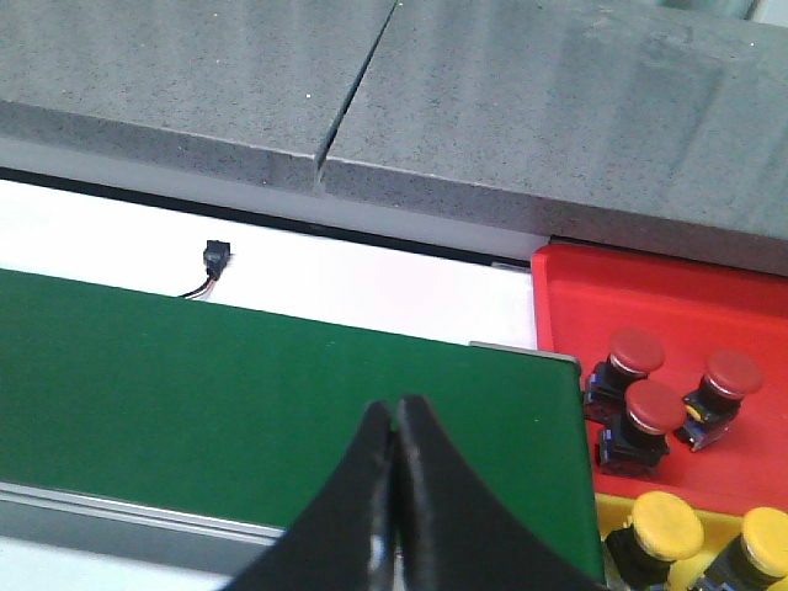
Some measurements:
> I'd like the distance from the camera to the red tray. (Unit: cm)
55.1
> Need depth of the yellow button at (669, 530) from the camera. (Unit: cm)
32.0
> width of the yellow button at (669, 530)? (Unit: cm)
3.6
